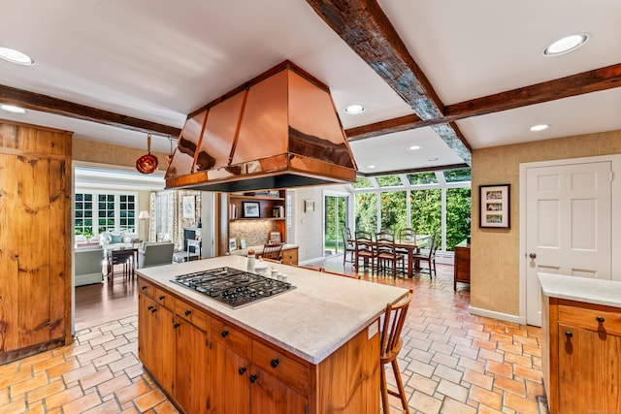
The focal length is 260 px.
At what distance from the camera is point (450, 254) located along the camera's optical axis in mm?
7176

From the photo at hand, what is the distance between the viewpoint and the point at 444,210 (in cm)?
732

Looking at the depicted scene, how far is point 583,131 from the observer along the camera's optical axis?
2922 millimetres

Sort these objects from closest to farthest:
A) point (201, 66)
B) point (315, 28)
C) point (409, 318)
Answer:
point (315, 28), point (201, 66), point (409, 318)

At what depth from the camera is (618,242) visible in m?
2.88

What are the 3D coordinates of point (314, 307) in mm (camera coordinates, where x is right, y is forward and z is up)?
(27, 1641, -632)

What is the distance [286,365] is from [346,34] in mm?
1561

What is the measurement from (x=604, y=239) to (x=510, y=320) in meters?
1.41

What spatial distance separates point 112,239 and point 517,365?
9.33 m

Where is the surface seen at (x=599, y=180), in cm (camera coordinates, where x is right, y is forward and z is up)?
(327, 297, 30)

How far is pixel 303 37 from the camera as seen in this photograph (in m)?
1.42

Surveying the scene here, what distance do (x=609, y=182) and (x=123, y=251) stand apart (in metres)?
7.87

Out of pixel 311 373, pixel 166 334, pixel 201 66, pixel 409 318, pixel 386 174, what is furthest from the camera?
pixel 386 174

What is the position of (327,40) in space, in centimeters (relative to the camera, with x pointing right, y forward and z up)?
(9, 144, 92)

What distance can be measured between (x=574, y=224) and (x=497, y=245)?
0.82 meters

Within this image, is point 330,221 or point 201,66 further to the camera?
point 330,221

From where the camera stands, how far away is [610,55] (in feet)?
5.08

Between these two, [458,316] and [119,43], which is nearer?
[119,43]

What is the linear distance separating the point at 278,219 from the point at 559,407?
469 centimetres

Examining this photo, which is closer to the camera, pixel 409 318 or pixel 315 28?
pixel 315 28

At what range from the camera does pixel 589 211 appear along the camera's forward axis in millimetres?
3029

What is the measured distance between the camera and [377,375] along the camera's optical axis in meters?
1.65

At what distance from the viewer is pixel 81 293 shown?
4.74 metres
